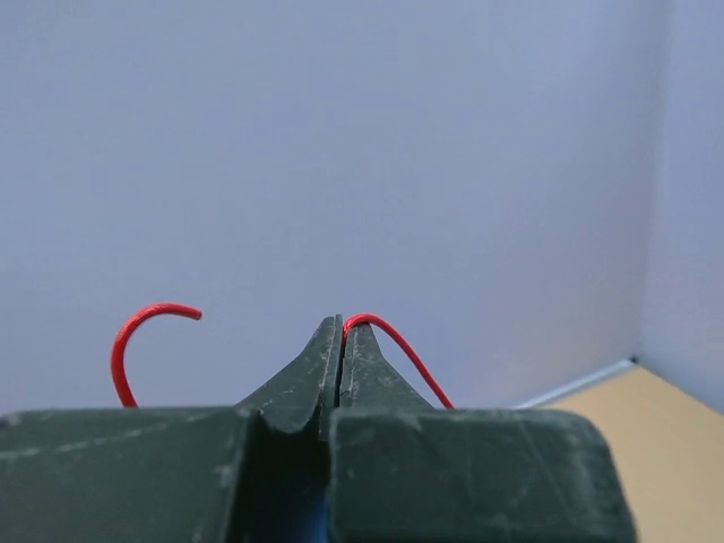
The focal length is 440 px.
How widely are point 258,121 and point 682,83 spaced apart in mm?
690

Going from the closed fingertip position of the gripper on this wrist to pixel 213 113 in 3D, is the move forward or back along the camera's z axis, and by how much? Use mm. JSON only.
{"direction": "forward", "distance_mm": 395}

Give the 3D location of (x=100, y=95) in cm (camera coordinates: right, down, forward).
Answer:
(-30.3, -20.8, 50.0)

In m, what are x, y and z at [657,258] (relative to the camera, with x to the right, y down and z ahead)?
(0.581, -0.038, 0.870)

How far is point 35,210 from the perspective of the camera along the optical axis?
0.52 meters

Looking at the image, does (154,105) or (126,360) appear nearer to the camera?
(154,105)

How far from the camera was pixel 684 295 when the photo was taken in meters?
0.84

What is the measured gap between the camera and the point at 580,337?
0.91 metres

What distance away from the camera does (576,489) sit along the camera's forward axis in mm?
31

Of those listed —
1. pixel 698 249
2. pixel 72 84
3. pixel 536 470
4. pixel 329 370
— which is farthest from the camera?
pixel 698 249

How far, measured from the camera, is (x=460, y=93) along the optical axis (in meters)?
0.64

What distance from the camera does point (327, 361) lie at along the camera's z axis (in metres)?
0.10

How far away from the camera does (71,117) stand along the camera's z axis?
498 mm

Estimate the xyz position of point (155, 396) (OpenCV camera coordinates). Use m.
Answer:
(-0.315, 0.178, 0.660)

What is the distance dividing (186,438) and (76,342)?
0.68m

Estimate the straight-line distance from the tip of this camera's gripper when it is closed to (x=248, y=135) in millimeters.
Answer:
486

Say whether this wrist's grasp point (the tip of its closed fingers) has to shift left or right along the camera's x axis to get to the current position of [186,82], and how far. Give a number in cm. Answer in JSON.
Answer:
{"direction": "left", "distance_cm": 20.8}

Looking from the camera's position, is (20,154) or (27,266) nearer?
(20,154)

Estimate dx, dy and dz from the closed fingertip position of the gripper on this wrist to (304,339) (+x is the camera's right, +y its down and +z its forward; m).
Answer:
(-0.091, 0.083, 0.559)

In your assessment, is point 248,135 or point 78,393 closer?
point 248,135

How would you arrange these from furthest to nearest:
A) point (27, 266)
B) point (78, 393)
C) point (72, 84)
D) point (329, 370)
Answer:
point (78, 393) → point (27, 266) → point (72, 84) → point (329, 370)

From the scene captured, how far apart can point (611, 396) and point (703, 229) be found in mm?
367

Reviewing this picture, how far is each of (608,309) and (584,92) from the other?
17.44 inches

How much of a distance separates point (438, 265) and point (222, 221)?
34.8 centimetres

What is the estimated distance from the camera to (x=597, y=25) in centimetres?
66.3

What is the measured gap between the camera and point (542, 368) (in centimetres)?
90.8

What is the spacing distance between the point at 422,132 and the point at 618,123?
364 millimetres
